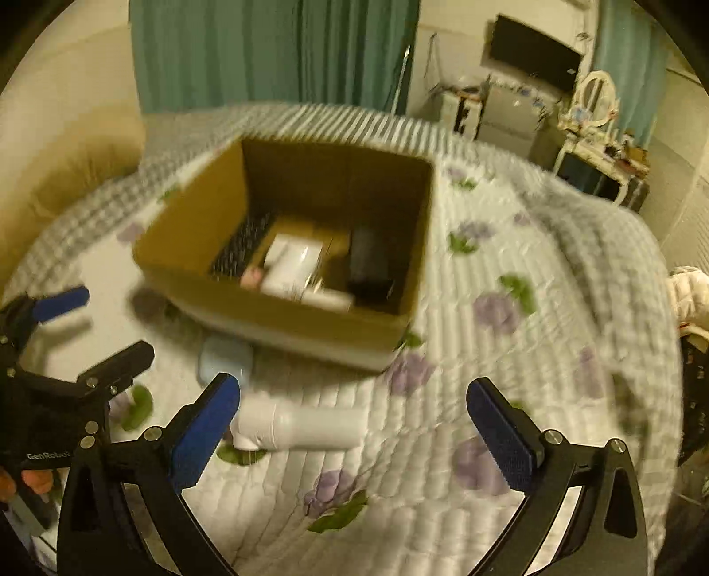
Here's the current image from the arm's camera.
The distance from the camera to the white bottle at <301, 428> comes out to 7 in.
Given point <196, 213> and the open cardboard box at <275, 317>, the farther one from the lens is point <196, 213>.
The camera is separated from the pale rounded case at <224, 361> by 8 in.
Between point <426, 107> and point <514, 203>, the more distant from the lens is point <426, 107>.
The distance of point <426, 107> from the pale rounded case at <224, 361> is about 89 in.
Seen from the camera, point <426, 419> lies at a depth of 8 in.
